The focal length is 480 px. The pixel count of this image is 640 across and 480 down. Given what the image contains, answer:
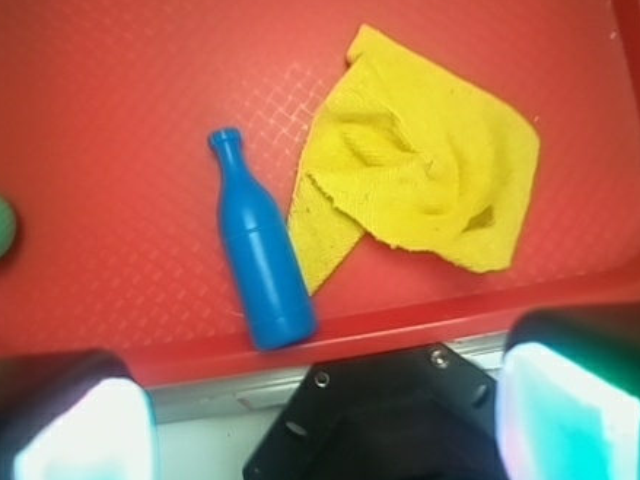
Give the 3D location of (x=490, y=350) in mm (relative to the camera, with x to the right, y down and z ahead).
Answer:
(90, 59, 253)

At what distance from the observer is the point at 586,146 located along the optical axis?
25.5 cm

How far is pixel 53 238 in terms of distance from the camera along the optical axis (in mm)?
252

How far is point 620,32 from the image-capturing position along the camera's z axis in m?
0.256

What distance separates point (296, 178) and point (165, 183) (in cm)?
7.0

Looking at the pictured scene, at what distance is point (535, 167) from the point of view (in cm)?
25.5

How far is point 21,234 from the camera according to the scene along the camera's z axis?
0.252 meters

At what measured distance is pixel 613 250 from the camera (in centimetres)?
25.5

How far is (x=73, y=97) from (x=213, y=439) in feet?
0.645

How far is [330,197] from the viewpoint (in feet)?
0.778

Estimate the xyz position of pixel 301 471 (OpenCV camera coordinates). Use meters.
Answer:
(-0.009, 0.112, 0.235)

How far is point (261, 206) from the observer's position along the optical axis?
22.7 centimetres

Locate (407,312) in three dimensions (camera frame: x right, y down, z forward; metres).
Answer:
(0.045, 0.038, 0.248)

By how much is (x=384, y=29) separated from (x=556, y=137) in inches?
4.39

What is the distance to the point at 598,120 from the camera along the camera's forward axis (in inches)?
10.07

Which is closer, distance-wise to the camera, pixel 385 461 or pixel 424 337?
pixel 385 461

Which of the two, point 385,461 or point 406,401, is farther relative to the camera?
point 406,401

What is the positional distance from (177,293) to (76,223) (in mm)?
65

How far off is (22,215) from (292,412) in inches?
6.88
